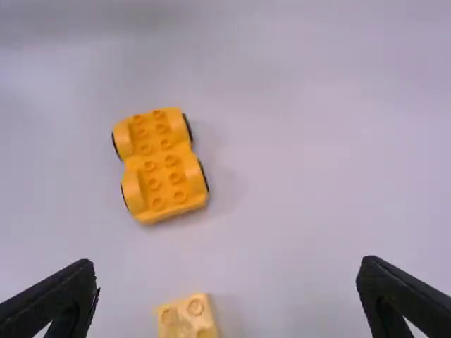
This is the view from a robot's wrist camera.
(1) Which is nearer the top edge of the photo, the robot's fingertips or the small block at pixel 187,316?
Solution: the robot's fingertips
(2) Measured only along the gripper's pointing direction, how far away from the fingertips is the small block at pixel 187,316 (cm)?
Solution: 3.6 cm
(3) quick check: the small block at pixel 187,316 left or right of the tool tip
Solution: left
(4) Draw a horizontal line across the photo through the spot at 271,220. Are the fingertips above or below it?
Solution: below
